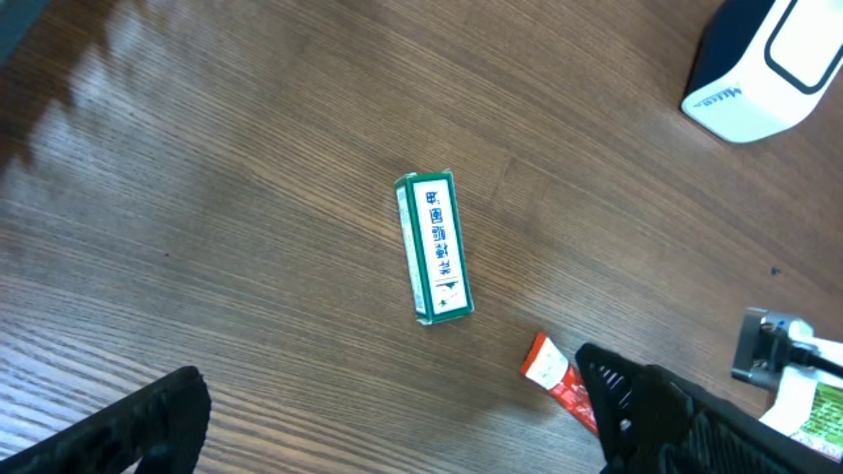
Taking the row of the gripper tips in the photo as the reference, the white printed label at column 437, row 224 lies above it.
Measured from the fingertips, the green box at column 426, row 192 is 186 millimeters away.
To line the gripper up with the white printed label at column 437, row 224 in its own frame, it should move 10 millimeters to the right and 40 millimeters down.
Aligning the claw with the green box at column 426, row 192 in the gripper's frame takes 2 millimeters to the right and 21 millimeters down.
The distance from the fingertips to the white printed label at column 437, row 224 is 183 millimeters.
